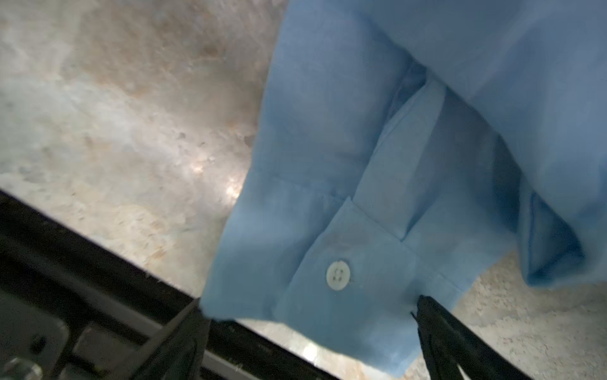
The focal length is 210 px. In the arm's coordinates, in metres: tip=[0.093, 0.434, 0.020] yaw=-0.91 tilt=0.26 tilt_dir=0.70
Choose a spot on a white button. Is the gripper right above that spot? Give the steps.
White button: at (338, 272)
Spot straight below the gripper: (309, 291)
Gap right in the picture ~ 0.013 m
Gap up in the picture ~ 0.018 m
Picture right, in the arm's axes = (cos(yaw), sin(yaw)) = (cos(-0.91), sin(-0.91)) = (0.614, -0.790)
Picture up, in the arm's axes = (-sin(yaw), cos(yaw)) = (0.790, 0.614)
Move = gap right * picture right + gap up * picture up = 0.013 * (0.614, -0.790) + 0.018 * (0.790, 0.614) = (0.022, 0.001) m
Goal = tip + move = (0.093, 0.434) + (0.022, 0.001) = (0.115, 0.435) m
Length of the move = sqrt(0.022**2 + 0.001**2) = 0.022 m
Lined up (within 0.02 m)? 0.022 >= 0.02, so no
